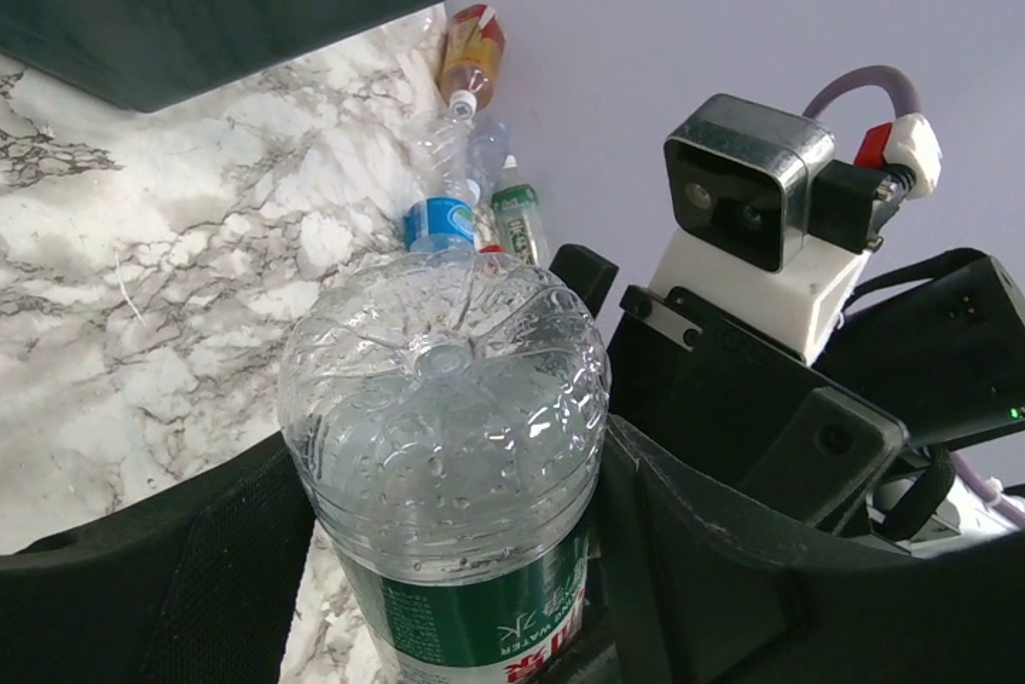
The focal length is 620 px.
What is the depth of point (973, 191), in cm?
67.5
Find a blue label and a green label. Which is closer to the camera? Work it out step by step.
Blue label: at (440, 217), depth ≈ 58.6 cm
Green label: at (477, 633), depth ≈ 11.9 cm
Comparison: 11.9 < 58.6
Closer to the camera: green label
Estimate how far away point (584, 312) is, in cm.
12.3
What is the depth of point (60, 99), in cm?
31.1
